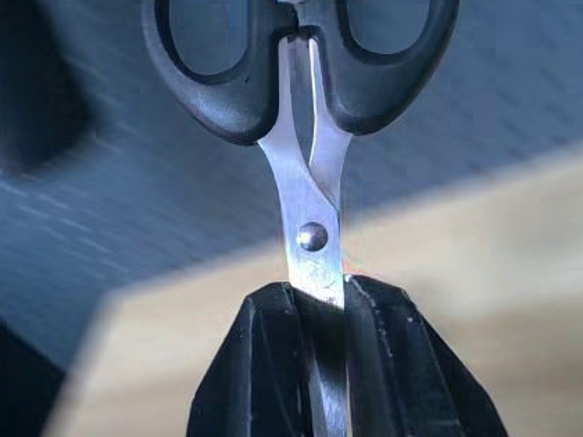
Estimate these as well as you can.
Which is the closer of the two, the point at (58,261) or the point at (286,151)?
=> The point at (286,151)
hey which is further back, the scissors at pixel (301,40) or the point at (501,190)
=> The point at (501,190)
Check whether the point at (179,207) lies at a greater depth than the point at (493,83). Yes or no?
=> Yes
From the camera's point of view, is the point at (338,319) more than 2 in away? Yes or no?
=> Yes
